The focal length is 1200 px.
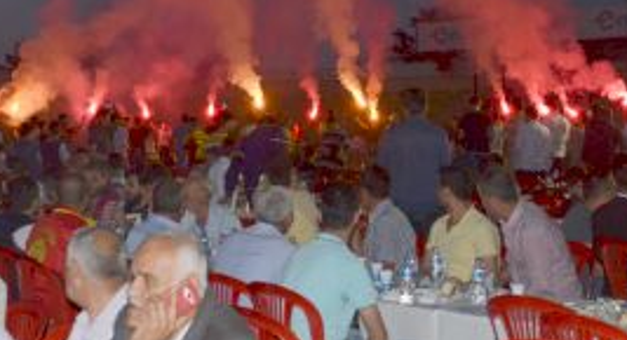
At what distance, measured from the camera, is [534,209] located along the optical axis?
6.62 m

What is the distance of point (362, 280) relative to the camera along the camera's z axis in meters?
5.62

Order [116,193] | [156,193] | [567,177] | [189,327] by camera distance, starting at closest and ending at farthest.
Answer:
[189,327] → [156,193] → [116,193] → [567,177]

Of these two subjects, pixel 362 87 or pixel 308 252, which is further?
pixel 362 87

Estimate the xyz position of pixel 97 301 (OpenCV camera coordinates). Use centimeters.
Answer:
(-77, 47, 434)

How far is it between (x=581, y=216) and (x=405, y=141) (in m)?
2.20

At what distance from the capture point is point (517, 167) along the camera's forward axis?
52.5 ft

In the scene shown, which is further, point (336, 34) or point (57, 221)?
point (336, 34)

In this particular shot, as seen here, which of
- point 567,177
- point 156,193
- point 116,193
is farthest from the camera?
point 567,177

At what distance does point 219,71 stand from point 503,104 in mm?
12834

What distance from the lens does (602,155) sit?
14085 mm

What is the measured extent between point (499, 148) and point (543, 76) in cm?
1164

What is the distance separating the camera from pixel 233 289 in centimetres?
616

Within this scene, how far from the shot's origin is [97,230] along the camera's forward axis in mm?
4438

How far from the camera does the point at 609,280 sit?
7.69m

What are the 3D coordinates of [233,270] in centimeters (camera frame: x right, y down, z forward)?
(-43, 54, 653)

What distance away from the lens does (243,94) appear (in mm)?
37741

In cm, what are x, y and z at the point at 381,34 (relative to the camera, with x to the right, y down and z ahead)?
(217, -434, 3815)

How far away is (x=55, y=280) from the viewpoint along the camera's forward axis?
270 inches

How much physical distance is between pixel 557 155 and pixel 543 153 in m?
2.07

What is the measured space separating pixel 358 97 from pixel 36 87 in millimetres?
9015

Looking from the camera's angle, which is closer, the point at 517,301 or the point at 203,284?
the point at 203,284

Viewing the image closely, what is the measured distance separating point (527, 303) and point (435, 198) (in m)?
5.11
